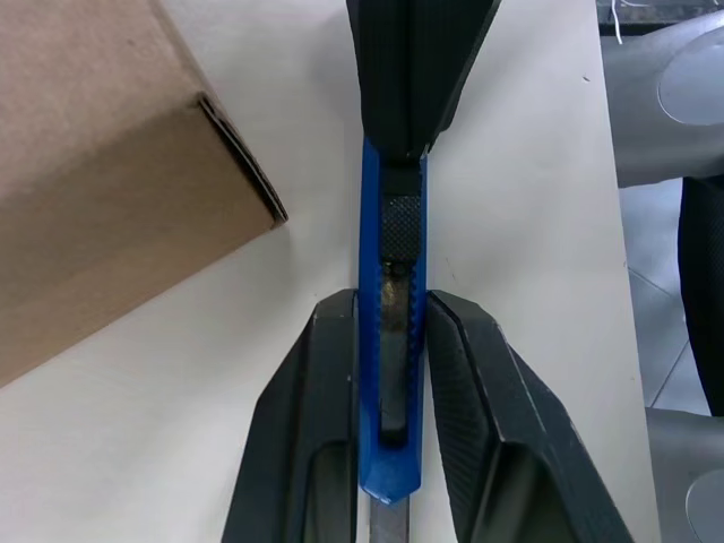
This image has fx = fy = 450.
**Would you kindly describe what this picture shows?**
A black gripper holds a blue box cutter above a white surface, with another black tool-like part touching the cutter from above and a cardboard box on the left.

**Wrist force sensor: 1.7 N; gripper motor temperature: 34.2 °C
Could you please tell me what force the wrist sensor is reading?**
The wrist force sensor reads 1.7 N.

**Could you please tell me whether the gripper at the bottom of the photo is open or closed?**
The gripper is closed around an object.

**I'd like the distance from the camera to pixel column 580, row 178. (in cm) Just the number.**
11.1

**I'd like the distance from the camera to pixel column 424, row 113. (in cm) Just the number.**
8.5

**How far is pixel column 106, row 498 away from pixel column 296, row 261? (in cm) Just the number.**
6.7

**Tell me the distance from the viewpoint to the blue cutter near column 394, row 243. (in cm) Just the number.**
9.6

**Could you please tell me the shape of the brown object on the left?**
It is boxy, with straight edges and a corner.

